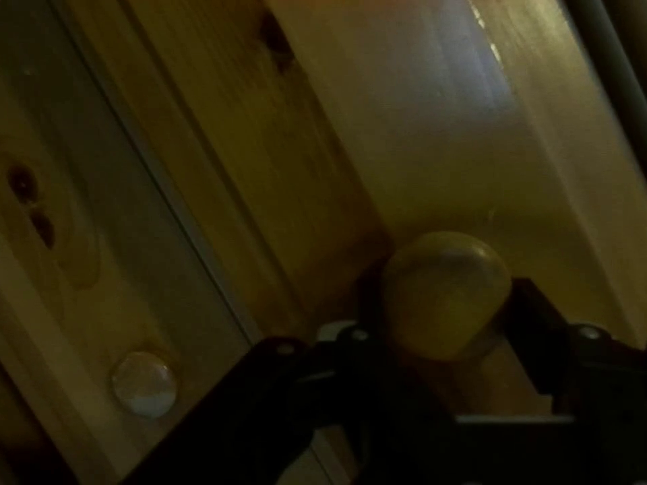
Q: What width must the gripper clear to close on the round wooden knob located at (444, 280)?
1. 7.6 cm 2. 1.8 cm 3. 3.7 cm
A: 3
